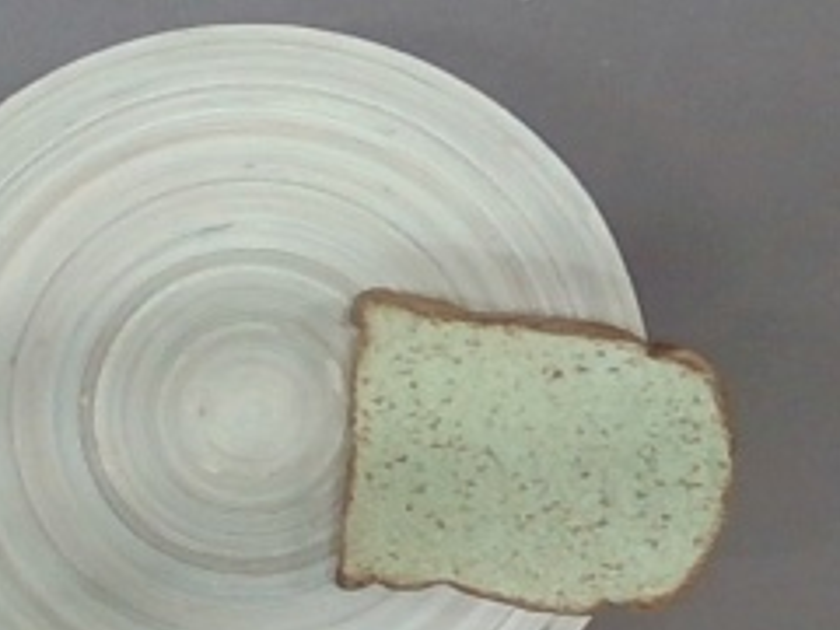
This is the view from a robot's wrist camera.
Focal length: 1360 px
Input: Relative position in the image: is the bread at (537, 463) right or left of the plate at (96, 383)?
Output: right
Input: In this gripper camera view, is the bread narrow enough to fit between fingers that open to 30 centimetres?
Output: Yes
